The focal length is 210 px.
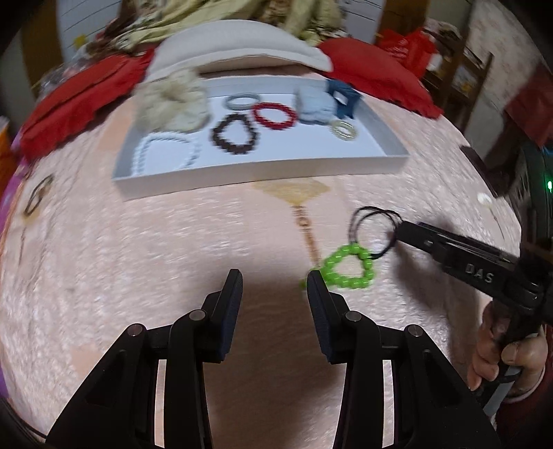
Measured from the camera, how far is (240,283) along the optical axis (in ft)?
0.38

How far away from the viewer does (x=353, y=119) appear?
29.5cm

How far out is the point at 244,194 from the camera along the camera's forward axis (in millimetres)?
197

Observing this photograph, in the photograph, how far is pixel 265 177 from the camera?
0.664 ft

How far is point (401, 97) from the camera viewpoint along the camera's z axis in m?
0.37

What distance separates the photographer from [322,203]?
201mm

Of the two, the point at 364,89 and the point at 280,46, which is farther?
the point at 364,89

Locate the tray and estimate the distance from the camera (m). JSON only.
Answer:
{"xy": [263, 169], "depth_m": 0.193}

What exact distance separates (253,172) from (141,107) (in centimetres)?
18.3

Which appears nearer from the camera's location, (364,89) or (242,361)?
(242,361)

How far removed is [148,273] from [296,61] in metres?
0.44

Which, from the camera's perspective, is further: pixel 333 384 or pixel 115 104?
pixel 115 104

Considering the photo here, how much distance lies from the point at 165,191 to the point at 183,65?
30.0 centimetres

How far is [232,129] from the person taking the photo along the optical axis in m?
0.24

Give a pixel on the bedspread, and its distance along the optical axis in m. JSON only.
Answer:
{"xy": [138, 249], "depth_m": 0.158}

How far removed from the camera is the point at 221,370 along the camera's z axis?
120 millimetres

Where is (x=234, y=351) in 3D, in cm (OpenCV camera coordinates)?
(-2.7, 8.7, 12.9)

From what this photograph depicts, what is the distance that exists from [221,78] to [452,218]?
401 mm

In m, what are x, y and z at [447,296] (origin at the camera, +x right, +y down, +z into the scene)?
(0.183, 0.073, 0.160)
